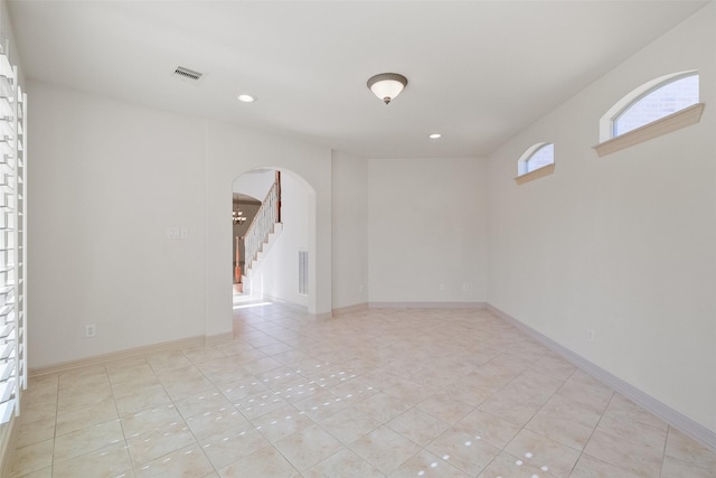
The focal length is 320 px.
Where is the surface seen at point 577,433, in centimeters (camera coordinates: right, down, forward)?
(148, 131, 214)

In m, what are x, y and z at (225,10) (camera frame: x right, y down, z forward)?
(-0.87, -1.49, 2.08)

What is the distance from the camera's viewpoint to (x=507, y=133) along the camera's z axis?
4.56 m

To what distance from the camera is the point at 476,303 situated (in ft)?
19.1

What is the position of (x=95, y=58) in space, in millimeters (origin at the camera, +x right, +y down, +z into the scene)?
(-2176, -1494, 2639)

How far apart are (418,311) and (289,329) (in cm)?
233

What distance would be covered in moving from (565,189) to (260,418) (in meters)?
3.73

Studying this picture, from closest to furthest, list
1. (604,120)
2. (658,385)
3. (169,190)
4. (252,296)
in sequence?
(658,385)
(604,120)
(169,190)
(252,296)

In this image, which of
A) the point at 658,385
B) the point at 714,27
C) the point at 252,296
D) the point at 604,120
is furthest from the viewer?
the point at 252,296

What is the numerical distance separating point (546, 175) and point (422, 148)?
6.61 ft

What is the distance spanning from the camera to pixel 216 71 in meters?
2.83

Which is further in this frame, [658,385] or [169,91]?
[169,91]

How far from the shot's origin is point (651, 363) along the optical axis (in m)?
2.46

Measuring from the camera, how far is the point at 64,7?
2.05 meters

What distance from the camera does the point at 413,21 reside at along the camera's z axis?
217 centimetres

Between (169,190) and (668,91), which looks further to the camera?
(169,190)

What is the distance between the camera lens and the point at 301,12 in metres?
2.09

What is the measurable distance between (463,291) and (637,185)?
3.57 meters

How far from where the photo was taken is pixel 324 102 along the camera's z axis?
346cm

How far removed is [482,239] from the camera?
19.1 feet

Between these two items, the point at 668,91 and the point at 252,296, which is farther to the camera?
the point at 252,296

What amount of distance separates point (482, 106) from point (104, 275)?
14.7 feet

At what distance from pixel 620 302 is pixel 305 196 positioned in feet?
15.1
